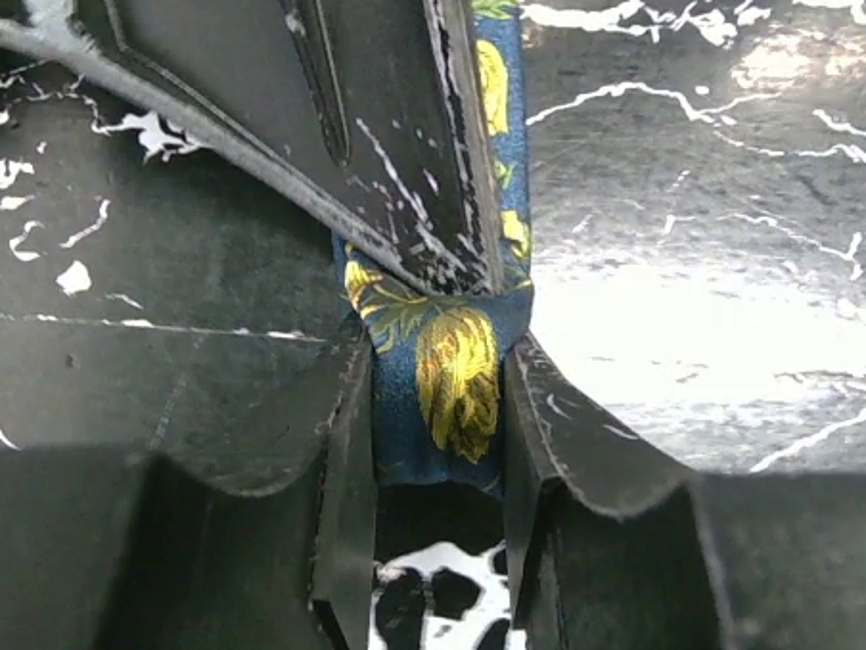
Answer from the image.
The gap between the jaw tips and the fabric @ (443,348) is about 3 cm.
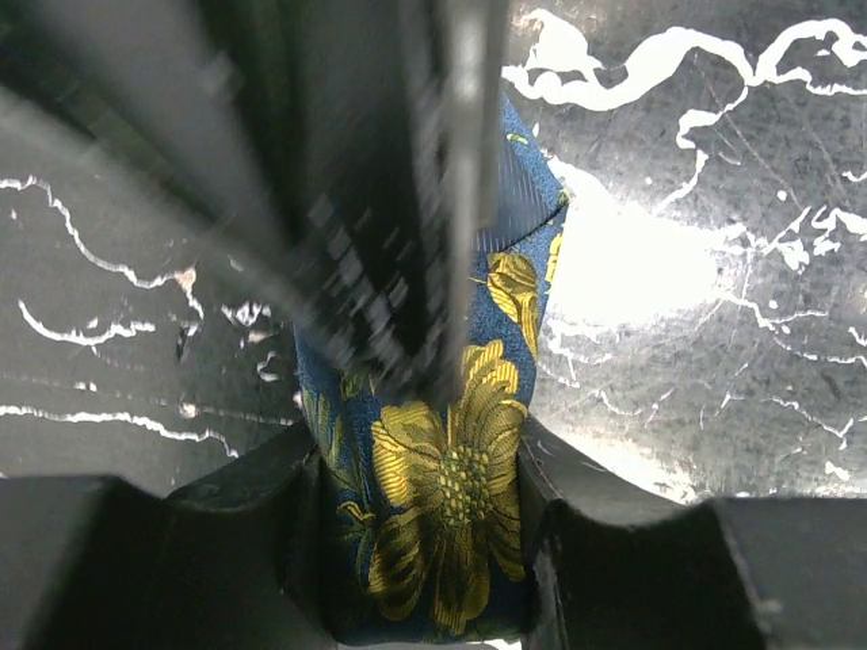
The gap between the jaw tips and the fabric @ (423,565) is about 6 cm.
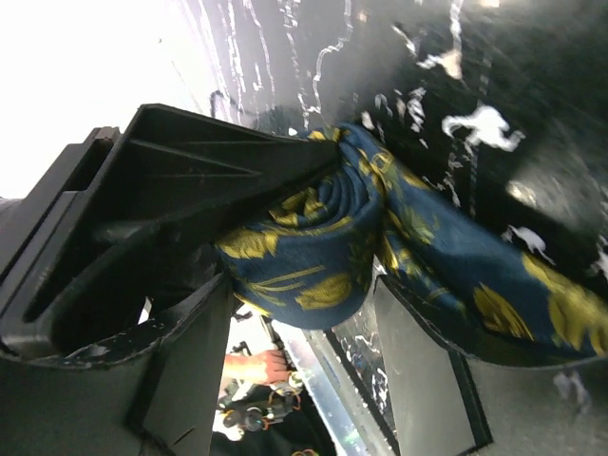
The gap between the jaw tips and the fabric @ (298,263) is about 3 cm.
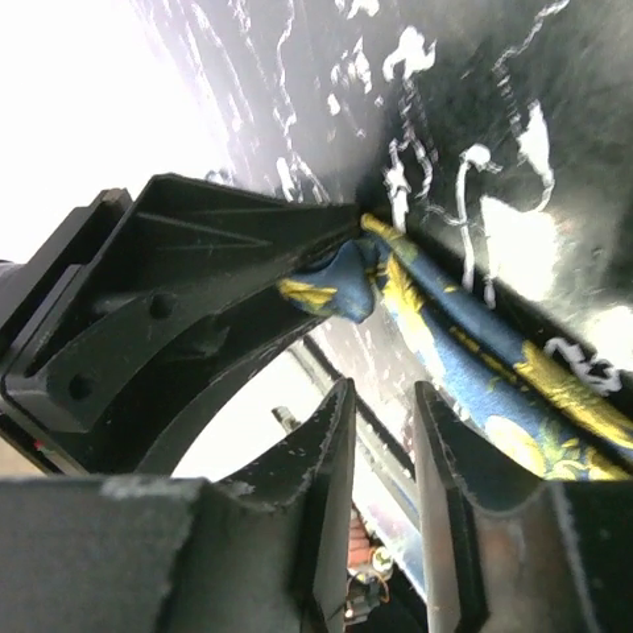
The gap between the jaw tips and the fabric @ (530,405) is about 4 cm.
